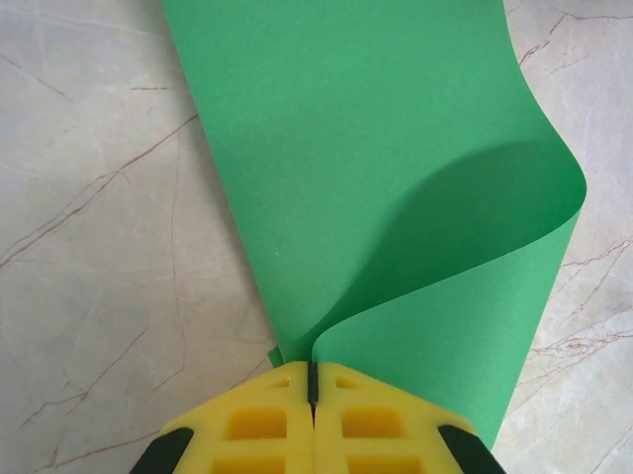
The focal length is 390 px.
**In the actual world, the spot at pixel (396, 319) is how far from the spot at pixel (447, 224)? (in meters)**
Approximately 0.031 m

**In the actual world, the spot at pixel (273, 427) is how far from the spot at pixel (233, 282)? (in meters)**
Approximately 0.031 m

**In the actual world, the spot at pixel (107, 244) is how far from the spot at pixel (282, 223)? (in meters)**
Approximately 0.036 m

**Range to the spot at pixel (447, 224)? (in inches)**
Approximately 4.2 in

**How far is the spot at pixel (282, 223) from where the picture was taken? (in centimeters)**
Approximately 8.9 cm

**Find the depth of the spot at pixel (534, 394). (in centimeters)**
Approximately 13.0 cm

